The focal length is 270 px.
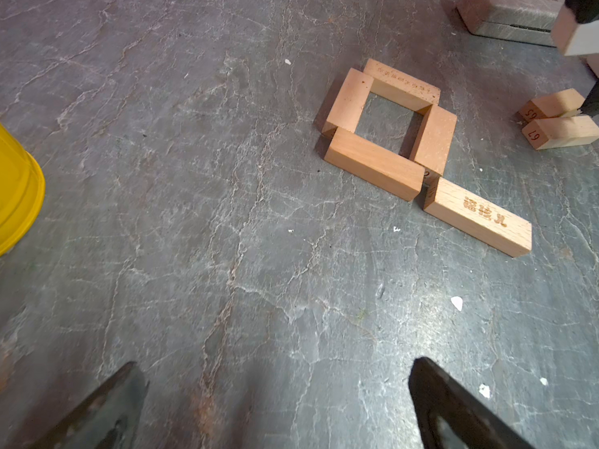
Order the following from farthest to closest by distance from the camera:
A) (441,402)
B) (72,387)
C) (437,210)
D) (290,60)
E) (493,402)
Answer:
1. (290,60)
2. (437,210)
3. (493,402)
4. (72,387)
5. (441,402)

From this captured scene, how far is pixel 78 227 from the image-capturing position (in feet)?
0.523

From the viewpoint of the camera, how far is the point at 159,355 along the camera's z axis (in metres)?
0.143

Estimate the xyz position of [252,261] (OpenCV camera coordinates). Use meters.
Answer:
(-0.031, 0.022, 0.177)

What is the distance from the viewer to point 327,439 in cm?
14.7

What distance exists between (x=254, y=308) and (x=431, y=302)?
0.392ft

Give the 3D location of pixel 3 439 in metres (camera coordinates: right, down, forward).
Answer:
(-0.135, 0.091, 0.115)

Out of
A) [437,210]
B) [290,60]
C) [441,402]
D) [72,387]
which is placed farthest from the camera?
[290,60]

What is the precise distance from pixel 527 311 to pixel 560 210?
0.361 ft

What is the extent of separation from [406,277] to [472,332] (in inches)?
2.03

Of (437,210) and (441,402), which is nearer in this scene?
(441,402)

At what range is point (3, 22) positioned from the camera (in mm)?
210

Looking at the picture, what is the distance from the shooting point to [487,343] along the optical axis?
0.192 m

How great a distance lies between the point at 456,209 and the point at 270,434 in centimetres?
18.9

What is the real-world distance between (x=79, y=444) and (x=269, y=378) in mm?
101

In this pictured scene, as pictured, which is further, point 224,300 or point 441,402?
point 224,300

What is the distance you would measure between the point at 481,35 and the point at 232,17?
1.037 feet

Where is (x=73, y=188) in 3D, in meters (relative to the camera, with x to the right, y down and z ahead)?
(-0.149, -0.022, 0.168)

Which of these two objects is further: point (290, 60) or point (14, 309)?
point (290, 60)

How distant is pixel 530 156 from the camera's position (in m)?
0.285

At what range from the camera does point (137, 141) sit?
0.634ft

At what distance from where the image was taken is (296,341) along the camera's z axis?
0.536ft

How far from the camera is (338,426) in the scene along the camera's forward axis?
0.495ft
